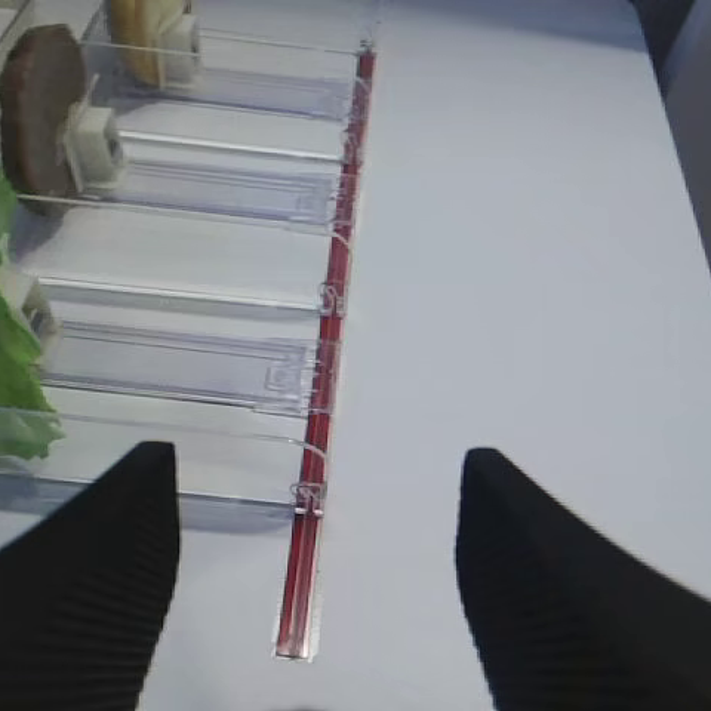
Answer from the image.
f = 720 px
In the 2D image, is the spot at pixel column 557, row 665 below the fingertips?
yes

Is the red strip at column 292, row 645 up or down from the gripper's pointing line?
down

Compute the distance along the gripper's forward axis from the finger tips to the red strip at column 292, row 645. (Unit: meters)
0.104 m

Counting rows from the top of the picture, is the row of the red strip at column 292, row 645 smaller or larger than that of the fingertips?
larger

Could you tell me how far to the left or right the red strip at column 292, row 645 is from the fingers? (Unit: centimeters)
1.2 cm to the left

